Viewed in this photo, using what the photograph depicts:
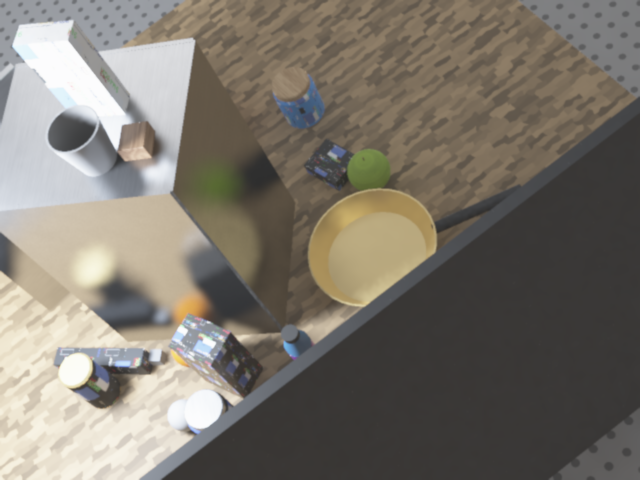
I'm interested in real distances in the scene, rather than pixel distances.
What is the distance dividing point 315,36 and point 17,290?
2.681ft

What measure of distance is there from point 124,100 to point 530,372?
0.832 metres

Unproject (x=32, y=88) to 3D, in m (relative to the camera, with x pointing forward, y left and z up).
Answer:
(1.649, 0.458, 0.241)

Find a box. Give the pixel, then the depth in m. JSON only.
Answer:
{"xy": [330, 164], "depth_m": 2.003}

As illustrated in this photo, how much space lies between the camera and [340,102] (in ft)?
6.908

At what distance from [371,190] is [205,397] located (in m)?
0.494

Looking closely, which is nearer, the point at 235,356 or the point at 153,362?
the point at 235,356

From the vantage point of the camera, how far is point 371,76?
2114 mm

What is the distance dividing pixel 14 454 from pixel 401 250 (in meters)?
0.817

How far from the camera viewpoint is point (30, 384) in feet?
6.564

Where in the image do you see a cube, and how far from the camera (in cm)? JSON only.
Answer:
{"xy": [157, 357], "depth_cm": 191.9}

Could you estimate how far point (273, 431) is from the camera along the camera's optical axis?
4.650 feet

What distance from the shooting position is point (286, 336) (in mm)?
1739

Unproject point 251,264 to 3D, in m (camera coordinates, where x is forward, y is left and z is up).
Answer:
(1.756, 0.116, -0.042)

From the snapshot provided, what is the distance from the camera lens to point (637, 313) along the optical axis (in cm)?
190.4

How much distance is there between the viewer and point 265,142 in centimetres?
211.3

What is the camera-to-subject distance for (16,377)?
6.620 feet

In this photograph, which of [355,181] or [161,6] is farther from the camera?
[161,6]

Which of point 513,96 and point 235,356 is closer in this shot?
point 235,356
